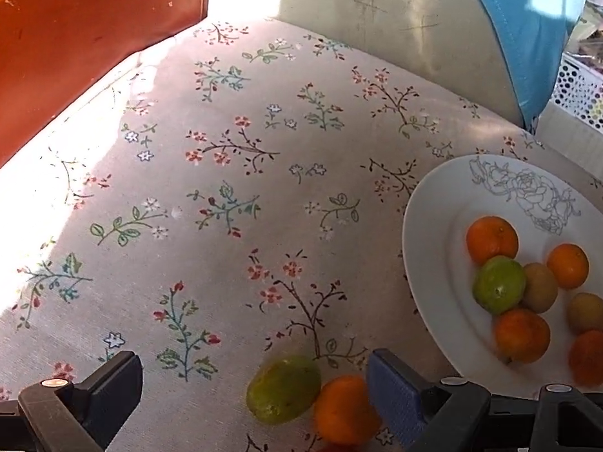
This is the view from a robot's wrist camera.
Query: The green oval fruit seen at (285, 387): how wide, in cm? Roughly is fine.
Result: 3
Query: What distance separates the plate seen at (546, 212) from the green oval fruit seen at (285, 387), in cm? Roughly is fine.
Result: 24
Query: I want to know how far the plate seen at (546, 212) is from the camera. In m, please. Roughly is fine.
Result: 0.30
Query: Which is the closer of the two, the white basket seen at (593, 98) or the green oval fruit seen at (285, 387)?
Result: green oval fruit
